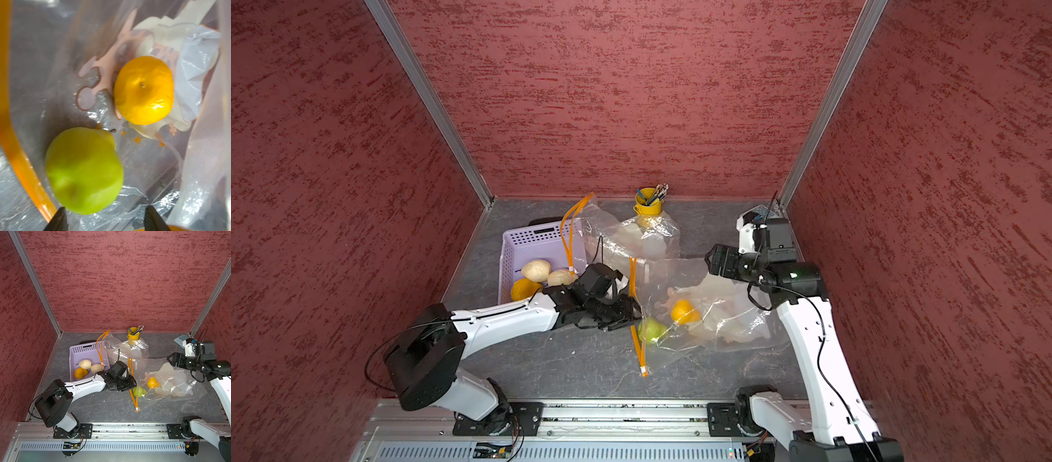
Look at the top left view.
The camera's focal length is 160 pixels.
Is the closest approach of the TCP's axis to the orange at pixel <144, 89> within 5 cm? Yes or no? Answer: no
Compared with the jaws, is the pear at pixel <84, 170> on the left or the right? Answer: My answer: left.
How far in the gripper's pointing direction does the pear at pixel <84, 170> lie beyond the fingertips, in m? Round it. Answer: About 0.04 m along the axis.
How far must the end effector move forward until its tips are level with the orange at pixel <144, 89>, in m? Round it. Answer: Roughly 0.11 m.
